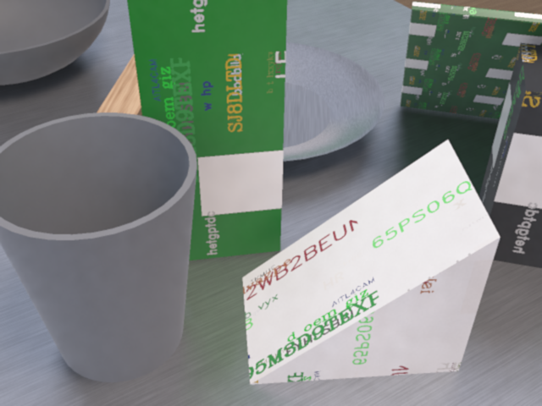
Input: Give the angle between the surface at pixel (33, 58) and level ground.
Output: About 67°.
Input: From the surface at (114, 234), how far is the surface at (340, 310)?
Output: About 10.9 centimetres.
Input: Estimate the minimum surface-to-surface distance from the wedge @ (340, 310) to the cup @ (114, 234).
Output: About 3.1 centimetres.
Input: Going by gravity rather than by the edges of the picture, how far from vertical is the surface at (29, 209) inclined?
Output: About 8°.
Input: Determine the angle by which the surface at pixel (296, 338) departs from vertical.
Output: About 49°.
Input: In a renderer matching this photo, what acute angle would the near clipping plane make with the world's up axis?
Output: About 39°.
